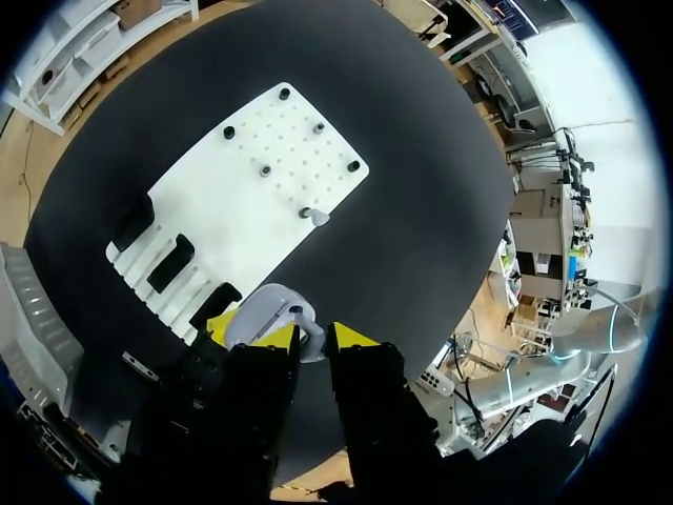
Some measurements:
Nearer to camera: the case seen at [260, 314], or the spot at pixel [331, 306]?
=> the case seen at [260, 314]
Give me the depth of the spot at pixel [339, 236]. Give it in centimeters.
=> 25.4 cm
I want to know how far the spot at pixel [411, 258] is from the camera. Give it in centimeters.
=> 29.2 cm
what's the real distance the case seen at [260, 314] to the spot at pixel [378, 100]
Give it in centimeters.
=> 30.6 cm
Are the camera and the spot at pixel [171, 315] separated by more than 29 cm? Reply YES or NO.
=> NO
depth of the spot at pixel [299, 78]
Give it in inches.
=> 8.8 in
